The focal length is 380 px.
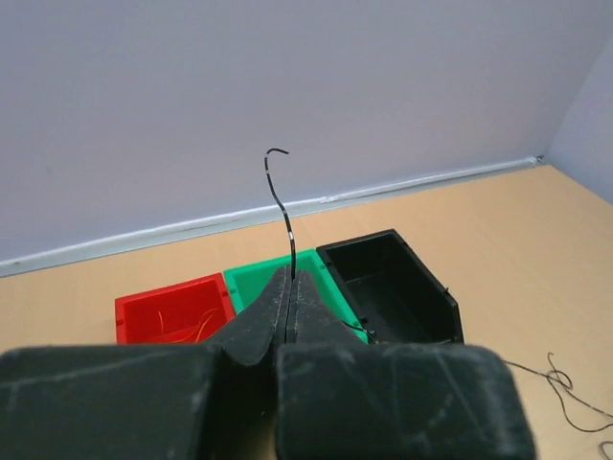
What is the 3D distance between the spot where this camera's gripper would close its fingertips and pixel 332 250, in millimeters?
339

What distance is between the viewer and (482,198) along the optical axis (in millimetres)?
718

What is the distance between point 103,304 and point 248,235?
8.97 inches

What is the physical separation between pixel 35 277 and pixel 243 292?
307 mm

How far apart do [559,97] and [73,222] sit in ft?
3.04

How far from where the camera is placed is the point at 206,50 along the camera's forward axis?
46.5cm

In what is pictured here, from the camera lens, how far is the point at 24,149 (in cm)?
46.5

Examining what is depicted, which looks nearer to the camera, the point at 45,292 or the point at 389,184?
the point at 45,292

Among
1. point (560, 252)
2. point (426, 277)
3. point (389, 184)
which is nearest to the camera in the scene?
point (426, 277)

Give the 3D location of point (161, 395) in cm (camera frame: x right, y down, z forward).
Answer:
(-1.2, 1.3, 3.1)

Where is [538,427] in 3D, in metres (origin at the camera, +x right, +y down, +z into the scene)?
(0.251, 0.211, 0.406)

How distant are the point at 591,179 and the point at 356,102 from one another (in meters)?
0.56

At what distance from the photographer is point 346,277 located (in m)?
0.54

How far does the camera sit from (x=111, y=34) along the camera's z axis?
418 millimetres

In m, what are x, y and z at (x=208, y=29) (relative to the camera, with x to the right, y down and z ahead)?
(-0.122, -0.249, 0.450)

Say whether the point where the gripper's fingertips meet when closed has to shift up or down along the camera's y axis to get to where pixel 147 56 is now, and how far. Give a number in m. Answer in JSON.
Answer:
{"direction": "up", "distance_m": 0.231}

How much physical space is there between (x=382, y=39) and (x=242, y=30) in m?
0.20

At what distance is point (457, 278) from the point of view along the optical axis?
1.847 ft

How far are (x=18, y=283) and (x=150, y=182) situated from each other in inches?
8.80

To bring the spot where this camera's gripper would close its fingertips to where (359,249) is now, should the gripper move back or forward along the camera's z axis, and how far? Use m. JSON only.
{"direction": "forward", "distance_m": 0.358}

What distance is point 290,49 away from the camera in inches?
19.77

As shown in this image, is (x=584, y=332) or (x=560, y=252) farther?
(x=560, y=252)

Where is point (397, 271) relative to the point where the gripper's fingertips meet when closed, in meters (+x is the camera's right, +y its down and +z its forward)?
(0.128, 0.034, 0.367)

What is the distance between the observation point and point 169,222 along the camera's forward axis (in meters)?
0.62

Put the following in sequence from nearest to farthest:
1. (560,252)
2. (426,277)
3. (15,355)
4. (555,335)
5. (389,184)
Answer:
(15,355), (426,277), (555,335), (560,252), (389,184)

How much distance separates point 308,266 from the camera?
0.48 meters
